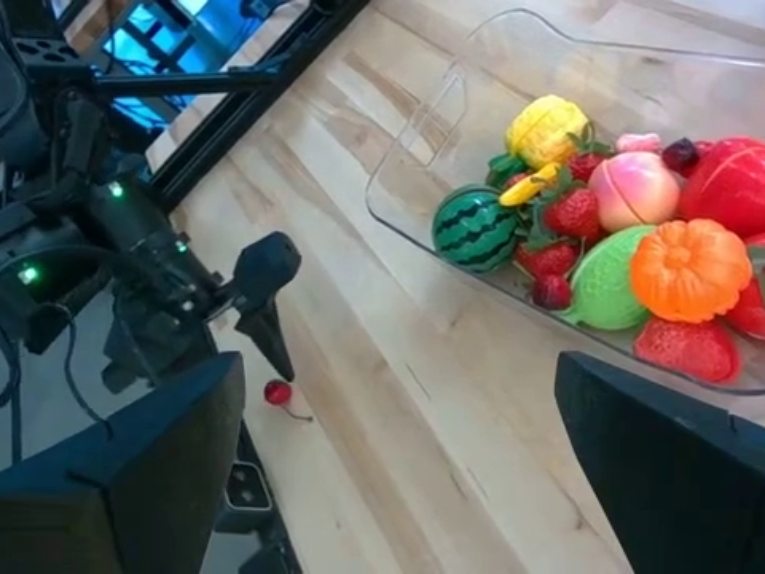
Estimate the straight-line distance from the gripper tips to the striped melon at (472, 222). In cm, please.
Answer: 25.6 centimeters
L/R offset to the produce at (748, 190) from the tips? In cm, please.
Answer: 19.1 centimeters to the right
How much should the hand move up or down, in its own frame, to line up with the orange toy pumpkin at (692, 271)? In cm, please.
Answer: 2.4 centimeters down
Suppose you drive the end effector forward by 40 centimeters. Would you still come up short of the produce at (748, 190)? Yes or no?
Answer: no
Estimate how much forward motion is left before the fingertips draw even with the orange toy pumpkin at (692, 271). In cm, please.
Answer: 13.6 centimeters
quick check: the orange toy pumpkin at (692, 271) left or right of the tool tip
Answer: right
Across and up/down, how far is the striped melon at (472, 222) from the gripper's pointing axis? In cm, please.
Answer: 6.1 centimeters to the right / 2.7 centimeters down
